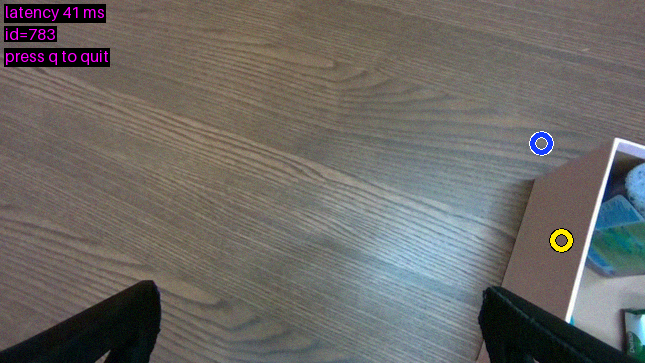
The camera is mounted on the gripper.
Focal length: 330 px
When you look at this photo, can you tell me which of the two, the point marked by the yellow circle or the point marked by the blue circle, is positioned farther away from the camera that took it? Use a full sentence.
Of the point marked by the yellow circle and the point marked by the blue circle, the one farther from the camera is the point marked by the blue circle.
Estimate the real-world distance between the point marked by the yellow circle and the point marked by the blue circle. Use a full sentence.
The distance of the point marked by the yellow circle from the point marked by the blue circle is about 13.6 cm.
